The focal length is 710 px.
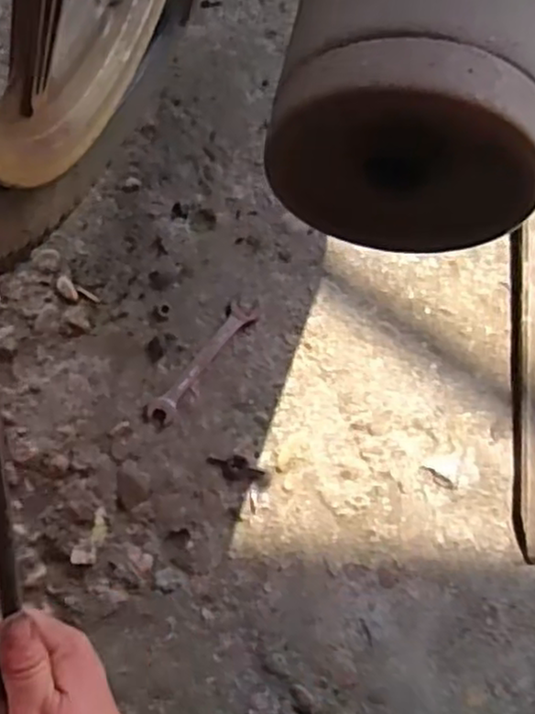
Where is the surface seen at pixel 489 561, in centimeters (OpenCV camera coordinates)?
(19.2, 18.0, 64.2)

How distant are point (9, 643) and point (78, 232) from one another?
1.251ft

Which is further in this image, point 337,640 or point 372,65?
point 337,640

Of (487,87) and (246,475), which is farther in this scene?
(246,475)

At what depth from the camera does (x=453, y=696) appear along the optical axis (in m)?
0.626

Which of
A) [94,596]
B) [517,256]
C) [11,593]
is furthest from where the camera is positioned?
[517,256]

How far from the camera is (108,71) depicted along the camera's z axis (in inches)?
19.56

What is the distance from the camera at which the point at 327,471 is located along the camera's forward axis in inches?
24.94

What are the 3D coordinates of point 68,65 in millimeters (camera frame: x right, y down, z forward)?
(-136, -197, 470)

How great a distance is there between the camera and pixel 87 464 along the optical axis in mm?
606

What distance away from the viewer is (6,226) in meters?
0.381

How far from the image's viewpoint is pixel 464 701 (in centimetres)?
62.7

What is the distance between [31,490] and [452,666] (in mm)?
396

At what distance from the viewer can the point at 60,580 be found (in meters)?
0.598

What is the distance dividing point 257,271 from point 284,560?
0.258 metres

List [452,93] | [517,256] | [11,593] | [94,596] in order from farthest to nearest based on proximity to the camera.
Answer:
[517,256], [94,596], [11,593], [452,93]

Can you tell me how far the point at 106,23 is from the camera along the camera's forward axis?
506 mm

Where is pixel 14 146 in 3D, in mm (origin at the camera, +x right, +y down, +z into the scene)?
(-136, -112, 367)

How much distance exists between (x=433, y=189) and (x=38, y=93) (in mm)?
276

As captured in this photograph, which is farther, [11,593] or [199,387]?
[199,387]

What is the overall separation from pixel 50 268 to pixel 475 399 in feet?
1.305

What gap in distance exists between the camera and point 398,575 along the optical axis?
631mm

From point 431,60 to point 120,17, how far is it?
1.284 feet
